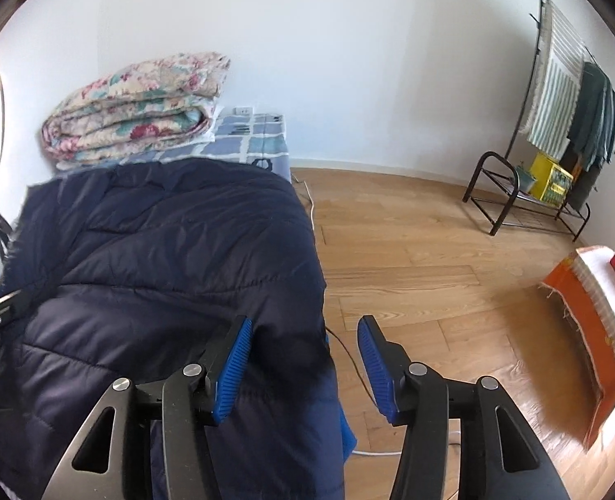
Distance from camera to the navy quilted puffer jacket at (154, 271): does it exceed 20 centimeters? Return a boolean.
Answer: False
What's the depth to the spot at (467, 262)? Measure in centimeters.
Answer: About 80.6 centimeters
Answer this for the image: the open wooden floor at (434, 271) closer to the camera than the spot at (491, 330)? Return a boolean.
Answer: False
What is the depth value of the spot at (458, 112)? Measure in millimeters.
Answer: About 994 millimeters
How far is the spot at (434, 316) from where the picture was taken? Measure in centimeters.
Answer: About 63.7 centimeters
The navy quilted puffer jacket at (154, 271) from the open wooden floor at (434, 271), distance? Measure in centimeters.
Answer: About 80.9 centimeters
